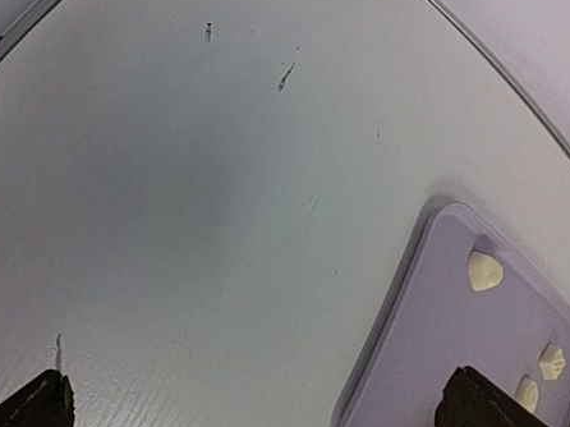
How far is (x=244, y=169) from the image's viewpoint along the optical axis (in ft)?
0.879

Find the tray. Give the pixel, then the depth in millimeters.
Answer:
[424, 364], 303 millimeters

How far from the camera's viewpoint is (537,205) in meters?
0.402

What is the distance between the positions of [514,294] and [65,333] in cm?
36.3

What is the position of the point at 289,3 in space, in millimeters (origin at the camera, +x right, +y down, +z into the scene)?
(5, -160, 306)

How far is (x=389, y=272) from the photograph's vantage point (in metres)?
0.303

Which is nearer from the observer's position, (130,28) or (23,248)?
(23,248)

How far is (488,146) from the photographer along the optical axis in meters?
0.379

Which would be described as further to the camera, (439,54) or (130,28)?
(439,54)

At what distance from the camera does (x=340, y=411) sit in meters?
0.270

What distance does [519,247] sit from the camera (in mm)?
377

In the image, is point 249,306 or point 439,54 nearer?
point 249,306

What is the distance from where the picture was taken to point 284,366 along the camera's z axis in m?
0.259

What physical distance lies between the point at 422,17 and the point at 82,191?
335 mm

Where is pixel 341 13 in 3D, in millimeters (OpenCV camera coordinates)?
(48, -162, 327)

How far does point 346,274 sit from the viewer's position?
288 mm

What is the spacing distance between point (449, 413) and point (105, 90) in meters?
0.238

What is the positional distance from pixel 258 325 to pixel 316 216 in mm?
80
